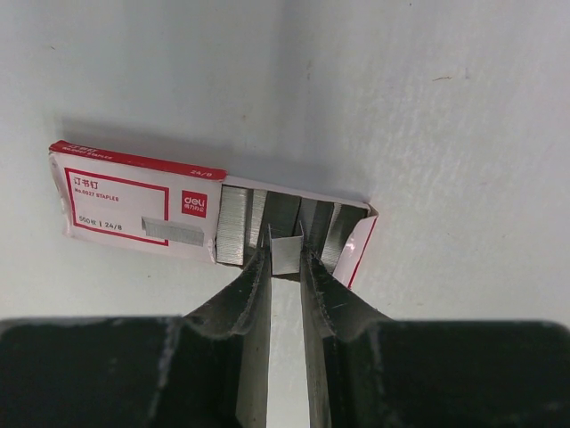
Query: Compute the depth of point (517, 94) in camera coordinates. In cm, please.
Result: 11.7 cm
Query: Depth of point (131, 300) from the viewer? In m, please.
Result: 0.178 m
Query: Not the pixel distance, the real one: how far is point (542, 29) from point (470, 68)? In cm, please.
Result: 2.2 cm
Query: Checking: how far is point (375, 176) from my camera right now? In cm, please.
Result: 13.5 cm
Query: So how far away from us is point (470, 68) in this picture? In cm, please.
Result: 11.5 cm
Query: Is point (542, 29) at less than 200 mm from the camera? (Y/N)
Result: Y
